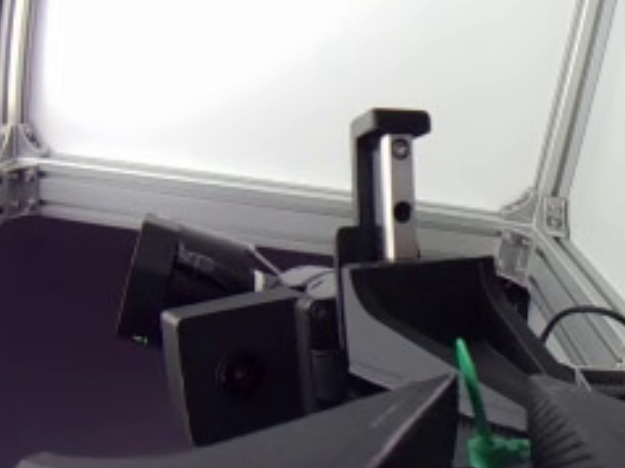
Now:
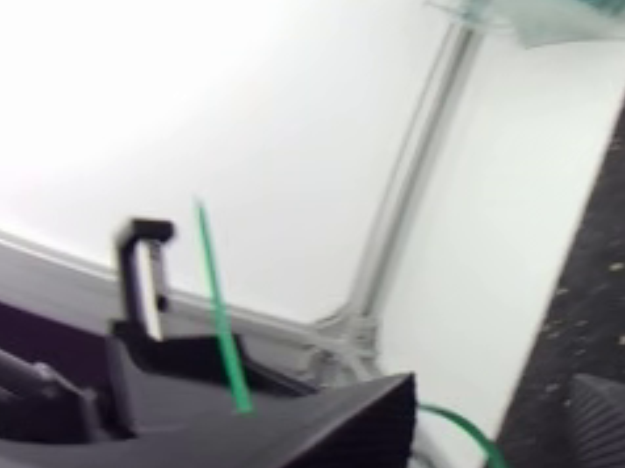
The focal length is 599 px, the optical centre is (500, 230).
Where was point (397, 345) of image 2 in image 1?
[589, 222]
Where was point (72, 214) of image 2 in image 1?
[243, 134]
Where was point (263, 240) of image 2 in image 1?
[444, 131]
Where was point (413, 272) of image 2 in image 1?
[599, 146]
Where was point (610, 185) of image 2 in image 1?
out of view
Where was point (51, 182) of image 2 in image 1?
[217, 108]
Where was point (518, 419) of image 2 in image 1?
out of view
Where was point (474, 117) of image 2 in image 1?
out of view
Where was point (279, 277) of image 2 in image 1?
[463, 166]
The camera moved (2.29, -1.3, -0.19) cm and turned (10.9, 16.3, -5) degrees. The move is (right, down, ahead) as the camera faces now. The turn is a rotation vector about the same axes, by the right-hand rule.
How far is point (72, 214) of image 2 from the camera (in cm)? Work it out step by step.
Match in image 1: (243, 134)
Lens distortion: too large to triangulate
Estimated depth: about 60.0 cm
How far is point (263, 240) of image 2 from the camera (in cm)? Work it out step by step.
Match in image 1: (444, 131)
Lens distortion: too large to triangulate
Estimated depth: about 72.6 cm
